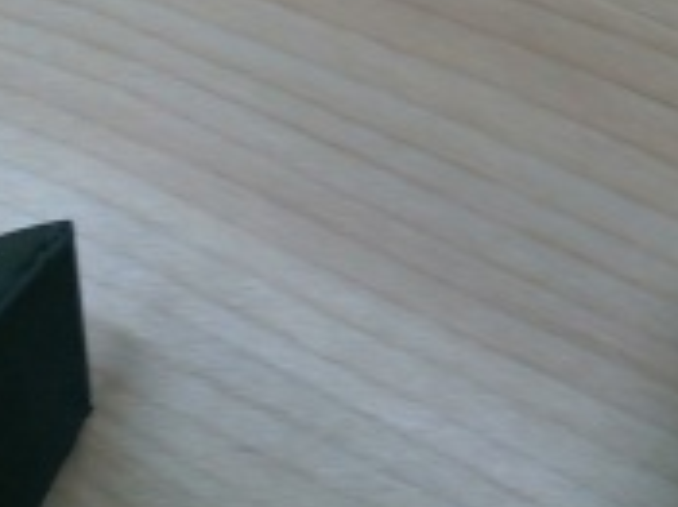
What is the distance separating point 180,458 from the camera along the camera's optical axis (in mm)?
100

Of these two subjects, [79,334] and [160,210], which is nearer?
[79,334]

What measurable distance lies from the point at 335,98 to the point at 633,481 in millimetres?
64

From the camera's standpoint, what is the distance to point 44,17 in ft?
0.417

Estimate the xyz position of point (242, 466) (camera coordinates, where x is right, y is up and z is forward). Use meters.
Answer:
(-0.011, -0.025, 0.100)

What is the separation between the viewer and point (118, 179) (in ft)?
0.379

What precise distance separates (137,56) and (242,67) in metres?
0.016

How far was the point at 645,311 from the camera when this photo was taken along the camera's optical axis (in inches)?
4.24

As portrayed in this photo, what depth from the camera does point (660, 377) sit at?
0.104 metres

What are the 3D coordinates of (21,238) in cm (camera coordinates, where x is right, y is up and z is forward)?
(-3.1, 0.2, 8.2)

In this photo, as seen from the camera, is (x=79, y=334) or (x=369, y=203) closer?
(x=79, y=334)

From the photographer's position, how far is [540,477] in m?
0.099

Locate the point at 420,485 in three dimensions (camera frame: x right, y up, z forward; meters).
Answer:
(0.010, -0.027, 0.099)

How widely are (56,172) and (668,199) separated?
0.276ft

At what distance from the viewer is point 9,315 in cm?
7.2

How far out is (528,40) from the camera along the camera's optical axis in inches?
4.95

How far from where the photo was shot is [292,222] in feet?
0.371

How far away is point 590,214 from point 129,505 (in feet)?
0.226

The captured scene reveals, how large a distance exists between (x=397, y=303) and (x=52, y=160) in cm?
5.2

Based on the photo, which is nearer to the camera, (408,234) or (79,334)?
(79,334)

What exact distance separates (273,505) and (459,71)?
0.066 metres
